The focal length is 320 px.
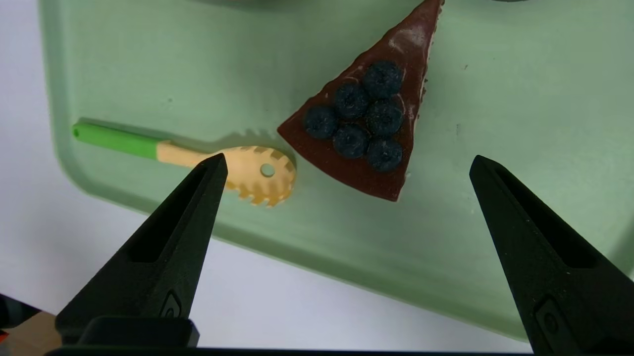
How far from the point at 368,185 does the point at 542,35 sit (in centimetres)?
11.0

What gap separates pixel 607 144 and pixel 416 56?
0.373 ft

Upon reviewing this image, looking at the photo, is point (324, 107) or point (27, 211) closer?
point (324, 107)

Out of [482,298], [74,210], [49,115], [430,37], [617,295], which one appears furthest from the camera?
[74,210]

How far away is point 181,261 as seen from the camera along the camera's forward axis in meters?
0.08

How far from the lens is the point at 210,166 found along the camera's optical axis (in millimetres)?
109

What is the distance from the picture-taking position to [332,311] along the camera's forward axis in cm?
23.7

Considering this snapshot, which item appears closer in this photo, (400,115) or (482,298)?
(400,115)

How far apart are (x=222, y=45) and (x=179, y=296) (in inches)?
6.28

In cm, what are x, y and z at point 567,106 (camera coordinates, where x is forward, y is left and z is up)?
(15.9, -12.4, 3.7)

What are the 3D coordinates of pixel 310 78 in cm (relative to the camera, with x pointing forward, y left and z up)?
(18.6, 0.5, 5.9)

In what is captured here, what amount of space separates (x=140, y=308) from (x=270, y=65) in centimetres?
15.7

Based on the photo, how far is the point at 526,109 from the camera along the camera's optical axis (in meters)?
0.16

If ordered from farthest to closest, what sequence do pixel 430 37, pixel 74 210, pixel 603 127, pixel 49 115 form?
pixel 74 210 > pixel 49 115 > pixel 603 127 > pixel 430 37

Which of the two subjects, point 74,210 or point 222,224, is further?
point 74,210

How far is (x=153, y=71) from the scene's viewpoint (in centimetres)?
20.9

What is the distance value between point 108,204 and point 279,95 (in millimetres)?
176

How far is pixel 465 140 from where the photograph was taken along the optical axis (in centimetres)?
17.6

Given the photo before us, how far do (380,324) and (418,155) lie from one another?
127 millimetres

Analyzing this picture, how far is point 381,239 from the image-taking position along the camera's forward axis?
207mm

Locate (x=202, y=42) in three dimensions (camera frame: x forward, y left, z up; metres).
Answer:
(0.195, 0.071, 0.084)

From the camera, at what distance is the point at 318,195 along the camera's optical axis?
0.683 ft

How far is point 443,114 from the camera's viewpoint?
175 millimetres
